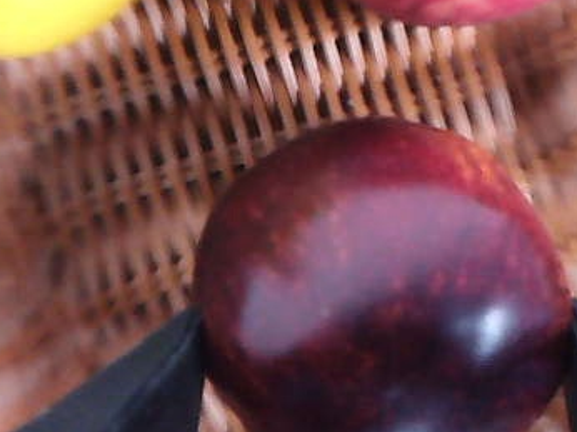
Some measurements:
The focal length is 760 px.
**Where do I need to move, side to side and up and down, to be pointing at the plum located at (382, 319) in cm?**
To line the gripper up with the plum located at (382, 319), it should move 0.1 centimetres to the left and 1.3 centimetres up.

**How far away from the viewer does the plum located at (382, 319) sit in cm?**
The range from the camera to the plum located at (382, 319) is 10.2 centimetres.

